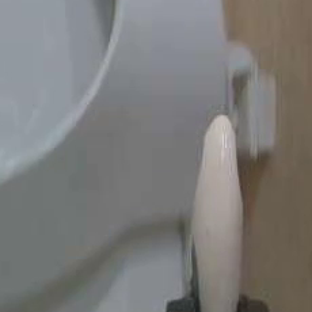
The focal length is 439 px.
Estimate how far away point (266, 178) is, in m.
0.723
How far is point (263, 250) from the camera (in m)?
0.745
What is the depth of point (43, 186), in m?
0.250
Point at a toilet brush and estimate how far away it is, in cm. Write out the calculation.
Position in the image: (216, 231)
Edge pixels: (190, 239), (242, 239)
Size in pixels = 242 - 190 = 52 px
True size ≈ 2.2 cm
Depth = focal length * true size / size in pixels = 439 * 2.2 / 52 = 18.6 cm
